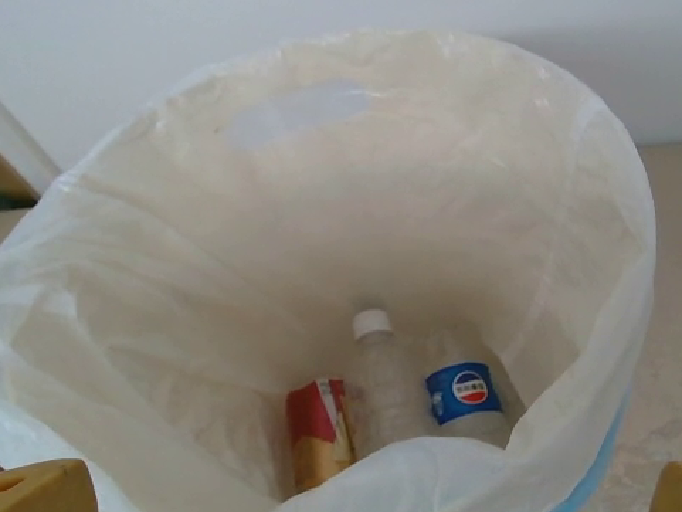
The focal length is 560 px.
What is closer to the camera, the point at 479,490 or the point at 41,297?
the point at 479,490

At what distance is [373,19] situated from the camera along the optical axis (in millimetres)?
537

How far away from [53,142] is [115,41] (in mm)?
205

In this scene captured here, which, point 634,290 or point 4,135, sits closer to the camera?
point 634,290

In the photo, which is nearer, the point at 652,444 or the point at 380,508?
the point at 380,508

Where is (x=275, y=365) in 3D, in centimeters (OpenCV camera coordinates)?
(-5.1, 8.6, 43.7)

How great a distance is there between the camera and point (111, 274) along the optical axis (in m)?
0.29

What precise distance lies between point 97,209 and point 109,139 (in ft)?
0.12

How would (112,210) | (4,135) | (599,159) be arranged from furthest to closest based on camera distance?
(4,135), (112,210), (599,159)

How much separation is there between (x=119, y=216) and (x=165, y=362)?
0.295ft

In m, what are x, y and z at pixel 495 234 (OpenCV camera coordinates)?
(0.099, -0.013, 0.352)

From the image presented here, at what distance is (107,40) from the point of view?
1.966 ft

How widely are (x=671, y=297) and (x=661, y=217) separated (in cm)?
9.3

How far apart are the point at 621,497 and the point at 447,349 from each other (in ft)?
0.55

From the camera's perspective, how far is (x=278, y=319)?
425mm

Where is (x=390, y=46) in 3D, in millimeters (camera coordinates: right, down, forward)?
(27, -111, 301)

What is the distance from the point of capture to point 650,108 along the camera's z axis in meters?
0.56

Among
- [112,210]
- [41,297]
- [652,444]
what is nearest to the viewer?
[41,297]

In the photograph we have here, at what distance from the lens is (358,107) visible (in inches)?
13.25

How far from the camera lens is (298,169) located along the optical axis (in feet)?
1.19

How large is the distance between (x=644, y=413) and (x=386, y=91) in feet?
1.06

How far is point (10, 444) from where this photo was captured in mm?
184

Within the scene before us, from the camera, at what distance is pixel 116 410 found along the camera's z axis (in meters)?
0.24
